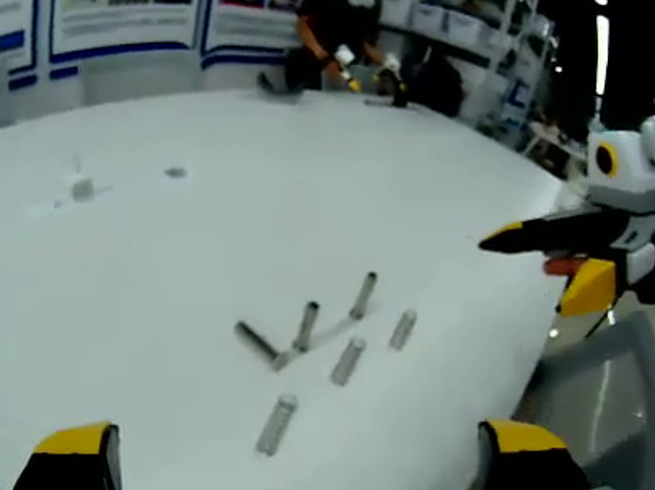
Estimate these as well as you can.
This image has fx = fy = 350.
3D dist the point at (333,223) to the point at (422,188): 31.2 cm
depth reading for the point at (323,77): 146.0 cm
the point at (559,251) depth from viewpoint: 27.5 cm
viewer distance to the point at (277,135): 79.8 cm
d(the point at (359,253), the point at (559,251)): 26.4 cm
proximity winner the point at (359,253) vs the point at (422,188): the point at (359,253)
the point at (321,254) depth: 44.7 cm
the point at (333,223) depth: 51.5 cm
